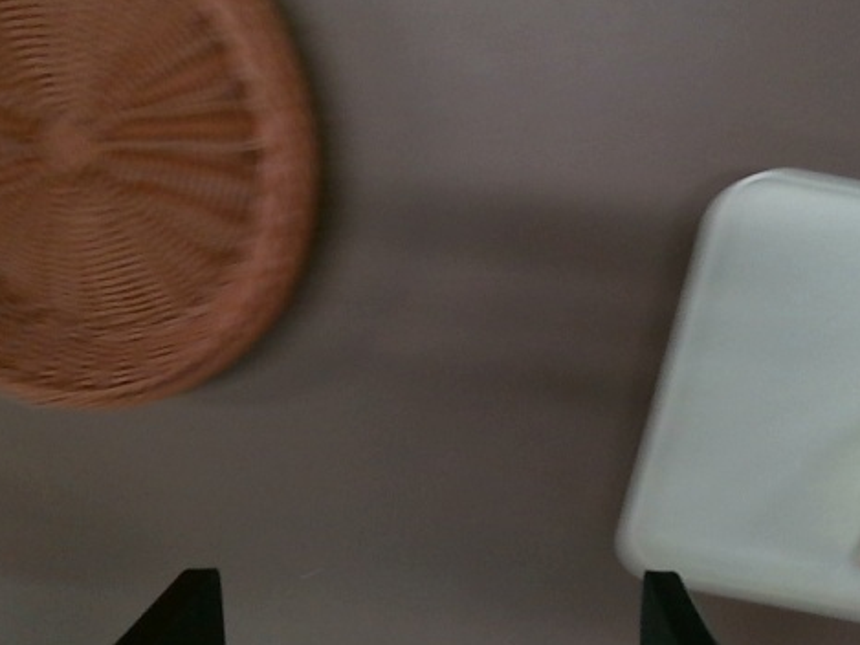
**Give the straight-line distance between the round reddish-brown wicker basket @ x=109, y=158 and the tool tip.**
35.0 cm

